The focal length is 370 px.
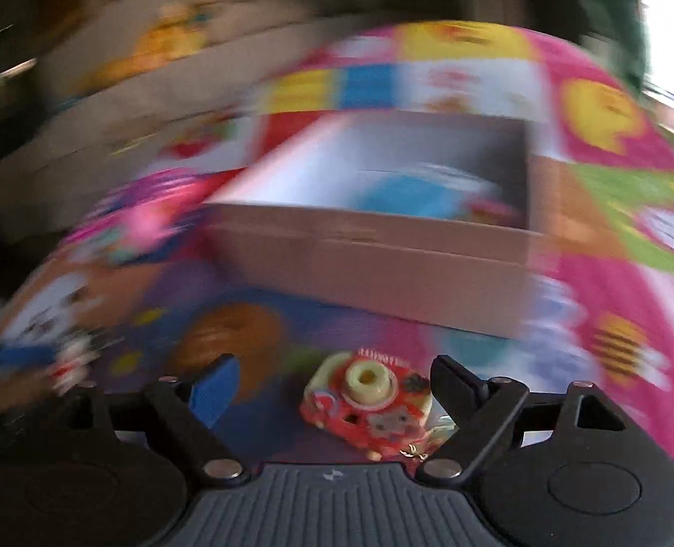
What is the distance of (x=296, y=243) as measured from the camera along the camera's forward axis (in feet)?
0.691

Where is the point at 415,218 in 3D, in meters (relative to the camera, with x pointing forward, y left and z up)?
(0.169, -0.037, 0.025)

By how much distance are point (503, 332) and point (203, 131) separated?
491 mm

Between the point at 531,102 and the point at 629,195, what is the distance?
0.186 m

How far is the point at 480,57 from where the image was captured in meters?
0.439

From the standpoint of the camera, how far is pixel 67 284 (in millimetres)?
309

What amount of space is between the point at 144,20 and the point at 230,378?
2.022m

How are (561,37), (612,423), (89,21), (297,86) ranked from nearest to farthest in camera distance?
(612,423)
(297,86)
(561,37)
(89,21)

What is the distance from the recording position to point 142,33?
4.597 ft

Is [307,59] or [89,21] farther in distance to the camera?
[89,21]

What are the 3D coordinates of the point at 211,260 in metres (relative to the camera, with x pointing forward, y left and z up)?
(0.301, 0.105, 0.011)

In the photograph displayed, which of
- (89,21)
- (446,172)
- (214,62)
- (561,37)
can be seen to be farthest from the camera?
(89,21)

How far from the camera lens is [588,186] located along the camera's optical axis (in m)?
0.312

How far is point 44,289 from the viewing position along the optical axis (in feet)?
1.004

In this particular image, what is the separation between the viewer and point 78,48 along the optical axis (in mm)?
1519

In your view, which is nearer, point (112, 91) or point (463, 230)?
point (463, 230)

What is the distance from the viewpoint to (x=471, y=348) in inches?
7.34

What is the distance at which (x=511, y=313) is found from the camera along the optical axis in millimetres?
175

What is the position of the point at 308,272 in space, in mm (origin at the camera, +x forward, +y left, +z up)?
(221, 17, 1)

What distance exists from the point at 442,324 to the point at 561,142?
1.123 feet

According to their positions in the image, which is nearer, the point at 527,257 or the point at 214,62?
the point at 527,257

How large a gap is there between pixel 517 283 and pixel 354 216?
3.41 inches

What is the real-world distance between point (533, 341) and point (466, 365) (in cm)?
4.2
